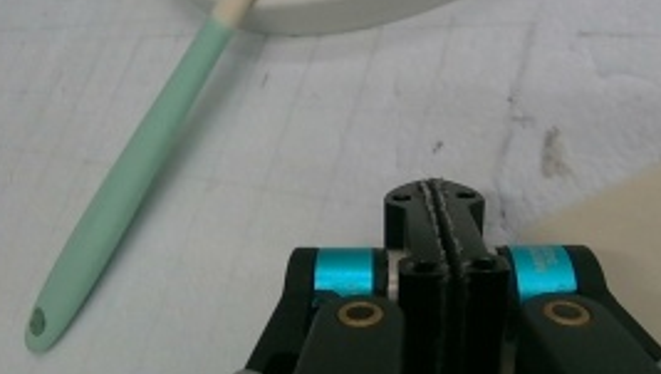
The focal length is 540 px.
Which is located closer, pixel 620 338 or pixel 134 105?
pixel 620 338

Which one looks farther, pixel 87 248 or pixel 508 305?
pixel 87 248

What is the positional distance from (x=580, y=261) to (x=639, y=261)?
0.02 m

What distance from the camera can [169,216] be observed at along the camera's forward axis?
151 mm

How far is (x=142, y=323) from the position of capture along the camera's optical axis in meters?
0.14

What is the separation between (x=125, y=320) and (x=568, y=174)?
0.377 ft

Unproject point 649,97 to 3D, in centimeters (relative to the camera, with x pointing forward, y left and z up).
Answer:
(9.6, -6.0, 1.7)

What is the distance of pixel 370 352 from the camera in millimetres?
61

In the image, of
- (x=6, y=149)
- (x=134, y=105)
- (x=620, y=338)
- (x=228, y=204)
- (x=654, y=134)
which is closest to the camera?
(x=620, y=338)

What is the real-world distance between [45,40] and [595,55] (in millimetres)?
212

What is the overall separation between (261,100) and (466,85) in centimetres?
5.9

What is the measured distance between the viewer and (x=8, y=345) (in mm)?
165

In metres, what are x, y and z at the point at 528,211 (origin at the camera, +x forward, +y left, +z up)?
(0.100, -0.038, -0.005)

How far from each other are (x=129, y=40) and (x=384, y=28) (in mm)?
102

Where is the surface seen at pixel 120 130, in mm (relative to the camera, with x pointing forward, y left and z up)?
(178, 67, 18)

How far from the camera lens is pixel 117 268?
0.15 meters

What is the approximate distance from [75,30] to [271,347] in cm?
19.2

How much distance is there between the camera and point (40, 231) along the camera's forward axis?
17.9cm

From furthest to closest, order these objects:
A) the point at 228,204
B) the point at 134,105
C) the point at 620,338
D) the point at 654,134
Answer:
1. the point at 134,105
2. the point at 228,204
3. the point at 654,134
4. the point at 620,338

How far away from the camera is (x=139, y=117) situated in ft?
0.58

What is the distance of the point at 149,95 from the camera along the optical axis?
7.00 inches

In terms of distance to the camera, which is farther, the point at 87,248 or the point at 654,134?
the point at 87,248

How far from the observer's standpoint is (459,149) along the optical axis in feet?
0.37
